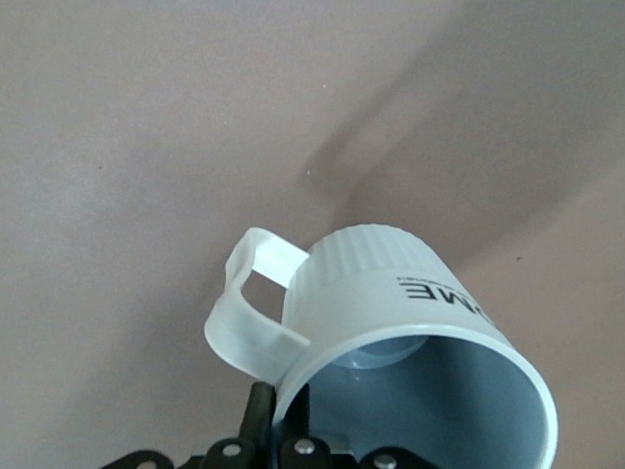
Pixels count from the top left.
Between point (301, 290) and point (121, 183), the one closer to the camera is point (301, 290).
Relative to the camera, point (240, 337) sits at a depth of 15.5 cm.
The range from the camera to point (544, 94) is 24.1 cm.
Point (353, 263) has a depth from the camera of 18.2 cm.
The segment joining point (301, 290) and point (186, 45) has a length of 13.0 cm.
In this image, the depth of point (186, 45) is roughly 22.9 cm.
